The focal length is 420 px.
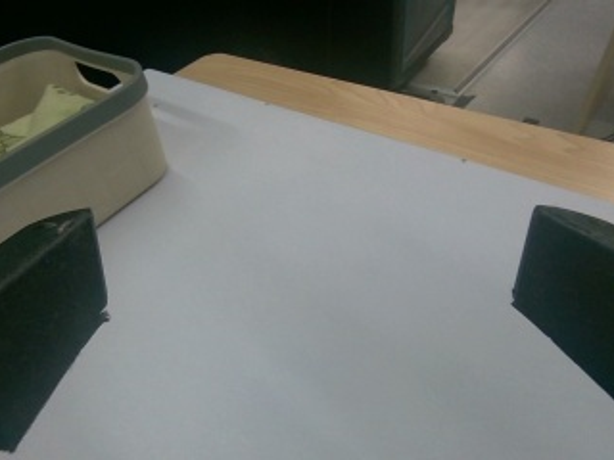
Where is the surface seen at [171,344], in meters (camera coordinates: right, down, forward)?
(-0.079, 0.066, 0.238)

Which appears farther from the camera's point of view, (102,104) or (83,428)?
(102,104)

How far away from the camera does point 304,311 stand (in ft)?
0.800

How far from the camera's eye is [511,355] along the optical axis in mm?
213

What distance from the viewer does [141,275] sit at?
10.89 inches

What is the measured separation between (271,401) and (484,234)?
168 millimetres

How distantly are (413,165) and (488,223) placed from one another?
7.6cm

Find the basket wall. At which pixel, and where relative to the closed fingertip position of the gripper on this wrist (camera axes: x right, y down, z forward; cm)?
(18,177), offset (-17.8, -3.9, 13.0)

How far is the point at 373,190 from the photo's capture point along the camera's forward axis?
0.314 meters

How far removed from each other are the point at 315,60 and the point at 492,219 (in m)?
1.238

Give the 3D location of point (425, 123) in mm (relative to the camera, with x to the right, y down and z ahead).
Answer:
(111, -101, 403)

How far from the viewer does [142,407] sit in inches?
8.36

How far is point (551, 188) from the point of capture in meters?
0.298

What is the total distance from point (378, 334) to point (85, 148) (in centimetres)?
22.4

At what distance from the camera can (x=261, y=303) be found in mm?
251

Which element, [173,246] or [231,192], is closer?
[173,246]

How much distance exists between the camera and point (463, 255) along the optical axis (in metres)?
0.261

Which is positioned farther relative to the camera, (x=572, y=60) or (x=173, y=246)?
(x=572, y=60)
